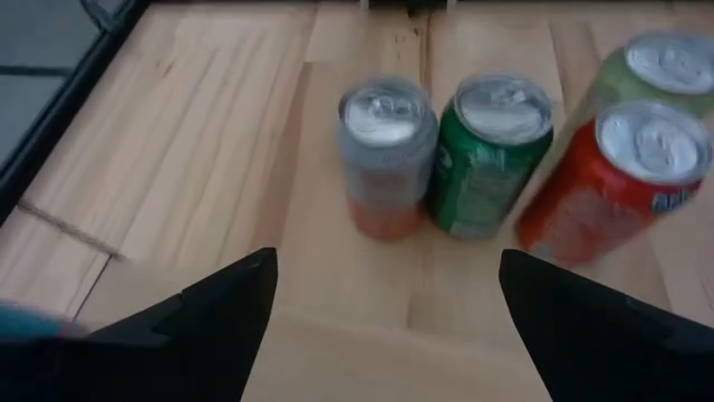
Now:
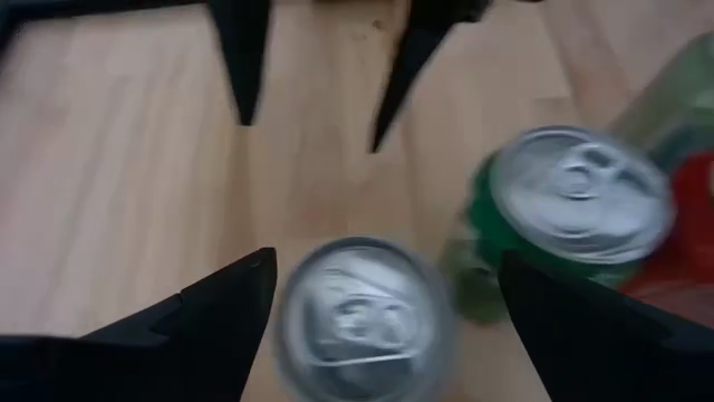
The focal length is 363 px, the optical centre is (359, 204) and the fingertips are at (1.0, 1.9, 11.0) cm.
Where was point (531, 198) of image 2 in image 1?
[475, 112]
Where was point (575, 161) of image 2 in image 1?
[501, 92]
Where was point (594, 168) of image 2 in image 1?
[512, 96]
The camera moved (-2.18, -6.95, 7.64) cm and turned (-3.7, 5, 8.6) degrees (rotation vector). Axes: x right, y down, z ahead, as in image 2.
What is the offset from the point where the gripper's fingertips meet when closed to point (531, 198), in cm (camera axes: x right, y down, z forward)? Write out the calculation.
In image 1: (475, 112)
Lens distortion: small
With the camera's turn undone = (475, 112) rotated by (3.7, -5, -8.6) degrees = (426, 75)
Parallax in y = 75 - 198 = -123 px
Pixels from centre = 75 - 204 = -129 px
Depth = (focal length × move down - pixels from centre × move ahead) / parallax = (363 × (-6.95) - (-129) × 7.64) / (-123) = (-2522.85 - (-985.56)) / (-123) = -1537.29 / (-123) = 12.5 cm
Right of the camera = (x - centre x) × depth / focal length = (531 - 359) × 12.5 / 363 = 5.9 cm
Down from the camera = (y - centre y) × depth / focal length = (198 - 204) × 12.5 / 363 = -0.2 cm
From the fingertips = (right, down, depth) - fingertips = (5.9, -0.2, 12.5) - (1.0, 1.9, 11.0) = (4.9, -2.1, 1.5) cm
If I closed now, would that point be between the fingertips? no
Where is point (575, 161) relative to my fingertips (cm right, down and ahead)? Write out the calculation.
In image 1: (501, 92)
Lens distortion: small
With the camera's turn undone = (501, 92) rotated by (3.7, -5, -8.6) degrees = (449, 52)
Parallax in x = 449 - 575 = -126 px
Pixels from centre = 449 - 359 = 90 px
Depth = (focal length × move right - pixels from centre × move ahead) / parallax = (363 × (-2.18) - 90 × 7.64) / (-126) = (-791.34 - 687.6) / (-126) = -1478.94 / (-126) = 11.7 cm
Right of the camera = (x - centre x) × depth / focal length = (575 - 359) × 11.7 / 363 = 7.0 cm
Down from the camera = (y - centre y) × depth / focal length = (161 - 204) × 11.7 / 363 = -1.4 cm
From the fingertips = (right, down, depth) - fingertips = (7.0, -1.4, 11.7) - (1.0, 1.9, 11.0) = (6.0, -3.3, 0.7) cm
If I closed now, would that point be between the fingertips? no
